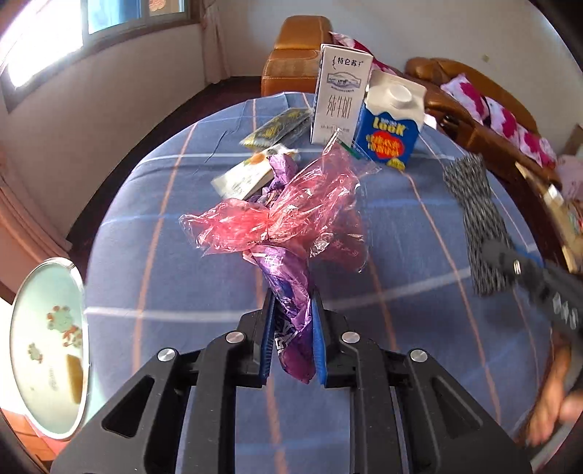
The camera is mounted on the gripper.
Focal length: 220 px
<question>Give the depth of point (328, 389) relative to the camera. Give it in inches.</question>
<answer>4.7 inches</answer>
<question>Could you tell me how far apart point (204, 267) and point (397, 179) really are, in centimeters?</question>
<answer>22.9 centimeters</answer>
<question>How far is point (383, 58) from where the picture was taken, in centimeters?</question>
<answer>162.5 centimeters</answer>
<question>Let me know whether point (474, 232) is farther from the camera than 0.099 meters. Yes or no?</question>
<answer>yes</answer>
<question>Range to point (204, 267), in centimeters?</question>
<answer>16.4 centimeters</answer>
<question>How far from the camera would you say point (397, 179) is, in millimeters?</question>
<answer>242 millimeters</answer>
